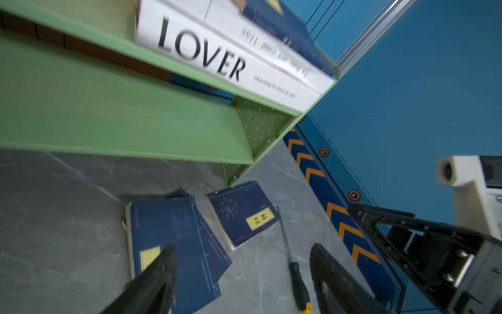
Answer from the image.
Operator: To pass between the blue book @ column 269, row 13 and the white book @ column 168, row 31 without going around either, which side of the white book @ column 168, row 31 should the fingers skim past, left or right? Return JSON.
Robot: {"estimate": "right"}
Operator: Would a block dropped immediately to the image-left of the white book @ column 168, row 31 crowd the space between the white book @ column 168, row 31 and the blue book @ column 269, row 13? Return JSON.
Robot: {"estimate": "no"}
